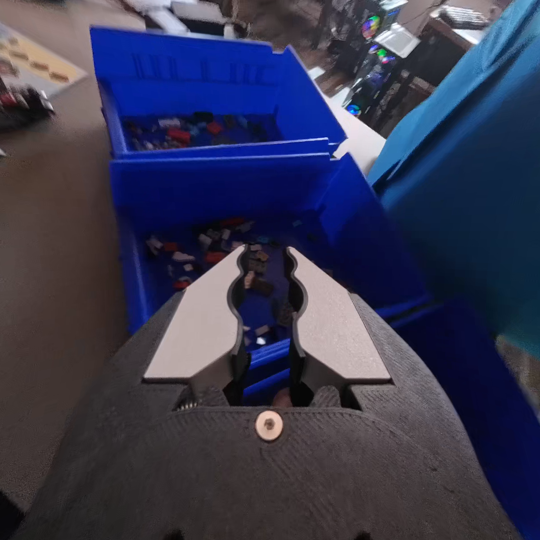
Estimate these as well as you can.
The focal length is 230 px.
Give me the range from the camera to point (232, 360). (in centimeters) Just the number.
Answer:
7.0
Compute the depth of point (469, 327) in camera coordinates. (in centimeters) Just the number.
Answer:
25.4
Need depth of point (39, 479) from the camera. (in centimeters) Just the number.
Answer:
19.3
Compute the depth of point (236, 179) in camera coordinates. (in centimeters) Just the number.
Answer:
27.1
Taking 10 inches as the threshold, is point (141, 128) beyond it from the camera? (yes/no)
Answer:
Yes.
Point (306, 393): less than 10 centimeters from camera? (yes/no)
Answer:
No.
